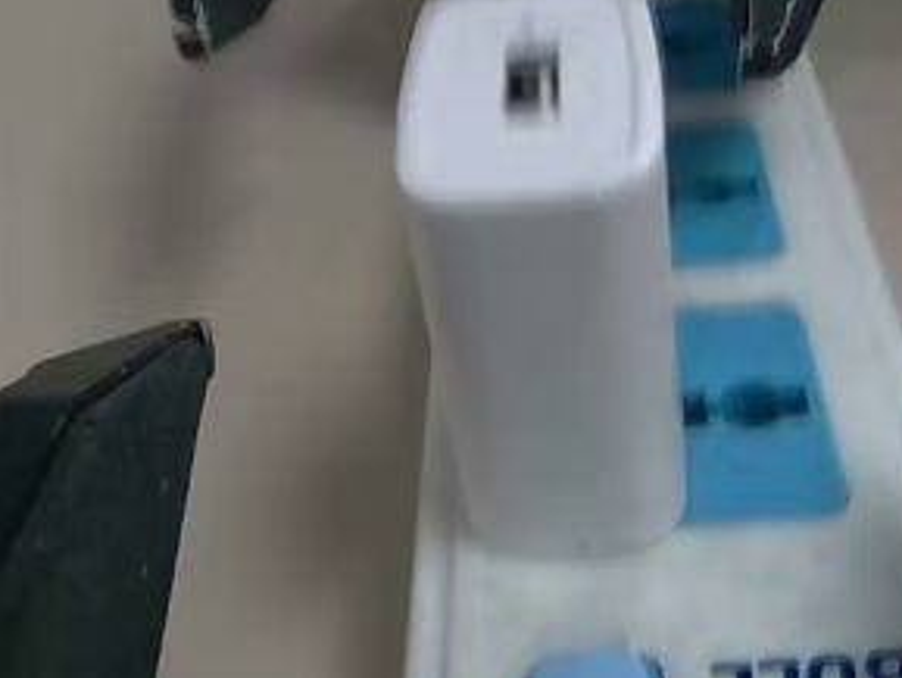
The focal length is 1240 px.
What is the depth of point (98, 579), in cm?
7.8
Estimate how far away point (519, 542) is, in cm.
12.3
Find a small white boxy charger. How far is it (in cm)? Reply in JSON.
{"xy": [535, 192], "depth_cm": 9.8}
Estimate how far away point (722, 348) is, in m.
0.143
